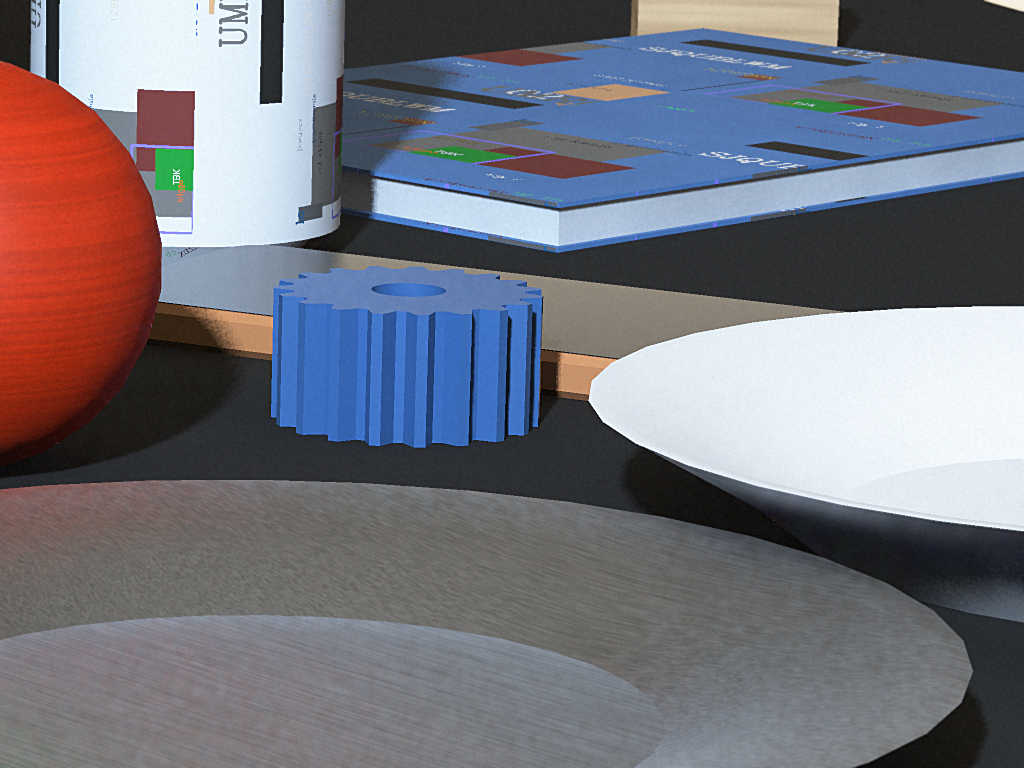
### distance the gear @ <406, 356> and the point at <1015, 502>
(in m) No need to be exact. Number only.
0.11

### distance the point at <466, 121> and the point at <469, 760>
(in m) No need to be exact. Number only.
0.51

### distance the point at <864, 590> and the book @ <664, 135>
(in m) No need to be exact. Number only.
0.44

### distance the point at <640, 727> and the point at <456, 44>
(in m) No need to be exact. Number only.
0.71

